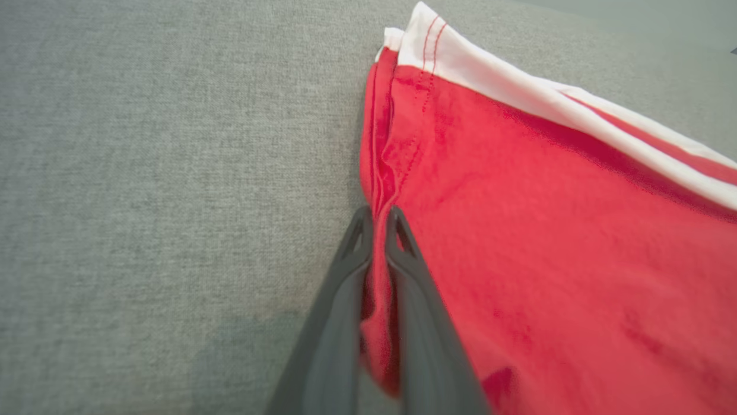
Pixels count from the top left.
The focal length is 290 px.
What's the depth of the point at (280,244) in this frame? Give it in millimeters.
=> Roughly 100 mm from the viewpoint.
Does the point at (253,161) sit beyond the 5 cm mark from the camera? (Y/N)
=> Y.
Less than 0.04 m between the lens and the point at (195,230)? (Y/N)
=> N.
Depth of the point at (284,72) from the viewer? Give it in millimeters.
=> The point at (284,72) sits about 131 mm away.
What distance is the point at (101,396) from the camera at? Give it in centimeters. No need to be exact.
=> I'd estimate 8 cm.
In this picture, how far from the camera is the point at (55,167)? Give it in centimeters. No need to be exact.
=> I'd estimate 10 cm.
